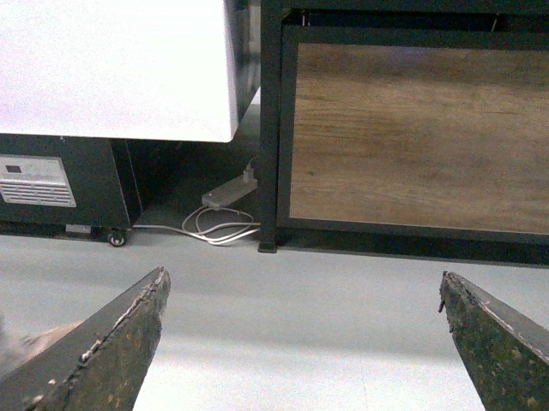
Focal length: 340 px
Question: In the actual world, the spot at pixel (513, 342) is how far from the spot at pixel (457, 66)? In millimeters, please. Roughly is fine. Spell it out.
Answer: seven hundred thirteen millimetres

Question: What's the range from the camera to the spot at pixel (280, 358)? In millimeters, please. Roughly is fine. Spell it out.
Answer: six hundred ninety-four millimetres

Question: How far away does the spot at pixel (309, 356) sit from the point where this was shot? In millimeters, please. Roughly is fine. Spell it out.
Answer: six hundred ninety-eight millimetres

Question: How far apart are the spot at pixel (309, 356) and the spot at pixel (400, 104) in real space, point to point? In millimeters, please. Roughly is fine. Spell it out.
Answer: five hundred forty-nine millimetres

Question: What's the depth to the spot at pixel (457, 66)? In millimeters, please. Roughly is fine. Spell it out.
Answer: six hundred forty-six millimetres

